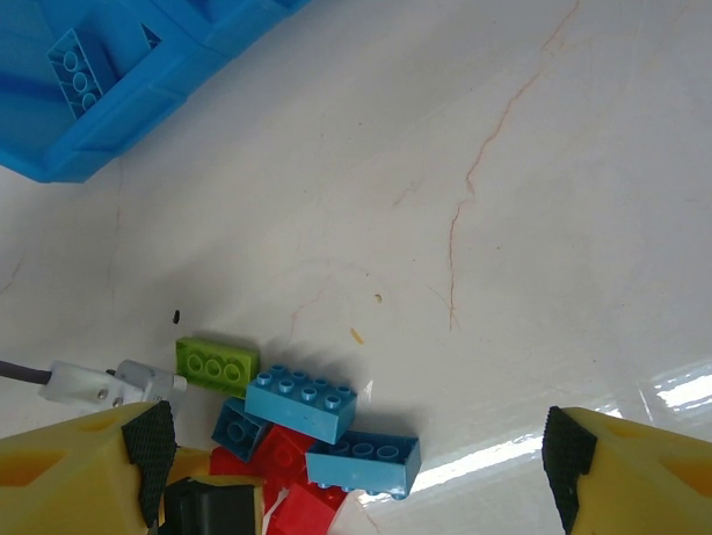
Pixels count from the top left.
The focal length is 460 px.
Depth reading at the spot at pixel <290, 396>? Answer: About 27.7 centimetres
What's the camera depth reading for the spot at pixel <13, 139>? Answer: About 27.8 centimetres
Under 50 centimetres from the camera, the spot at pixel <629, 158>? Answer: Yes
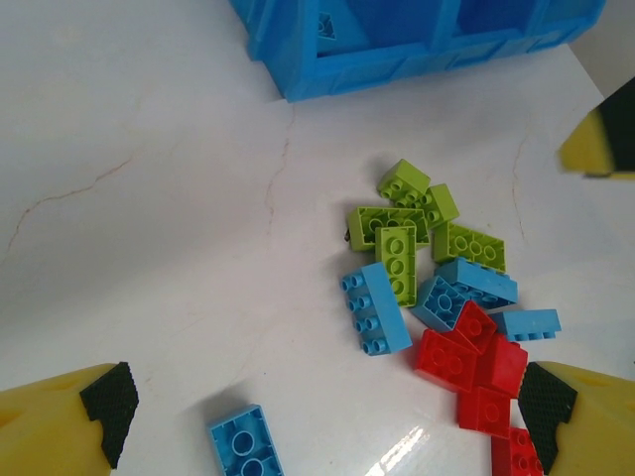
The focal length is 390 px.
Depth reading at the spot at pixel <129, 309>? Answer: About 24.3 centimetres
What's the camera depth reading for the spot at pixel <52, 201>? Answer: About 24.7 centimetres
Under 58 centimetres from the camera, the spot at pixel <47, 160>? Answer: Yes
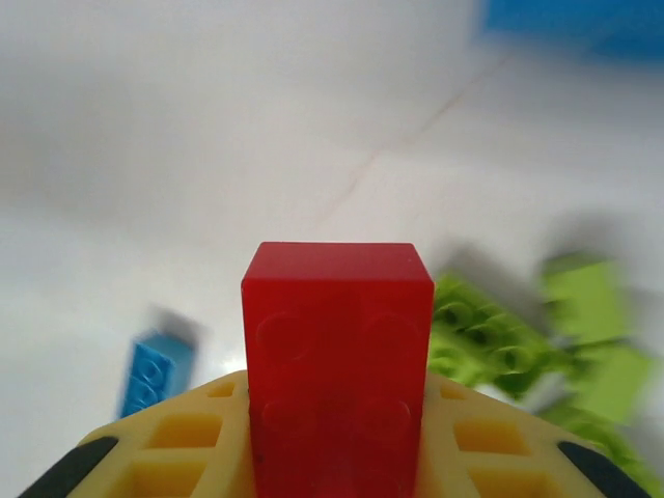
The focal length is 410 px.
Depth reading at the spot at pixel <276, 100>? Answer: About 22.4 centimetres
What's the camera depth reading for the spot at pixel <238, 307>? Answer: About 24.6 centimetres
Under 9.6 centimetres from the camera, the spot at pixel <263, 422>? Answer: Yes
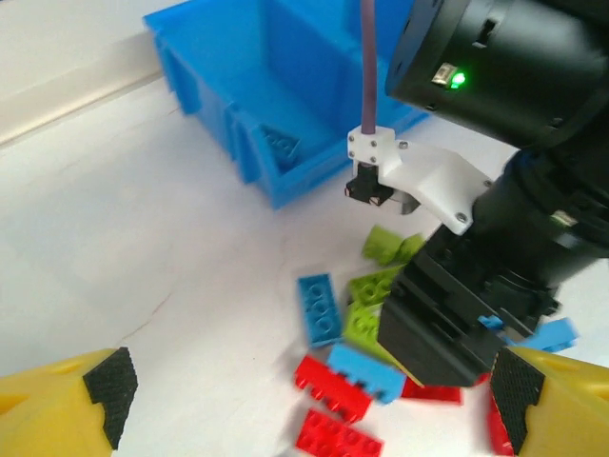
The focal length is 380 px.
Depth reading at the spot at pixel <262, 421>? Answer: About 31.0 centimetres
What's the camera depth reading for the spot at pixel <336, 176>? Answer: About 44.2 centimetres
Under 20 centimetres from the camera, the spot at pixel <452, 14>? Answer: Yes
